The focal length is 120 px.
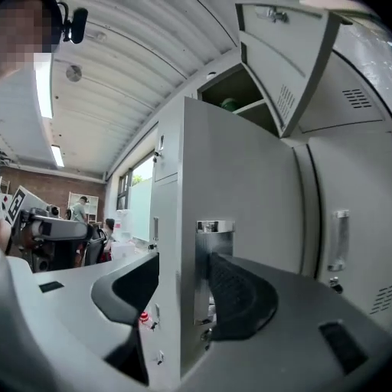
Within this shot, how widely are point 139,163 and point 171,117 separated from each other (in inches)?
98.19

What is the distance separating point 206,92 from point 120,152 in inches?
117.95

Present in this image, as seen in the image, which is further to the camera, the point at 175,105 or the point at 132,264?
the point at 175,105

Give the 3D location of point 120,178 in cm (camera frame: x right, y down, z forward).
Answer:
(-256.0, -59.9, 344.1)

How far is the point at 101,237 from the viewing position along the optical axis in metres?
0.833

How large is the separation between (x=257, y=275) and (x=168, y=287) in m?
0.498

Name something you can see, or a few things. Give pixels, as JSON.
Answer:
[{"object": "chrome handle plate", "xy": [205, 243]}, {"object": "door", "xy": [244, 200]}]

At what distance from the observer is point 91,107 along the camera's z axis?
3.779 feet

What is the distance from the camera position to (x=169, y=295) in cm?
38.3

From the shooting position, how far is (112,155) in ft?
8.672

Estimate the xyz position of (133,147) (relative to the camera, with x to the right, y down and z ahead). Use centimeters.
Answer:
(-134.1, -107.3, 219.5)

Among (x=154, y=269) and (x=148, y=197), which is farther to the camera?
(x=148, y=197)

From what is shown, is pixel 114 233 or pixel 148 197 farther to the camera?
pixel 148 197

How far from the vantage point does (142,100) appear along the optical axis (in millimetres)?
1337

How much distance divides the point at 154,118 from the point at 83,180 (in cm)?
381.5

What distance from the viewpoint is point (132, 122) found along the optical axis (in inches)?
67.73

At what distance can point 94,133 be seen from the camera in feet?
5.679

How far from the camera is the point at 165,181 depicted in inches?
19.67
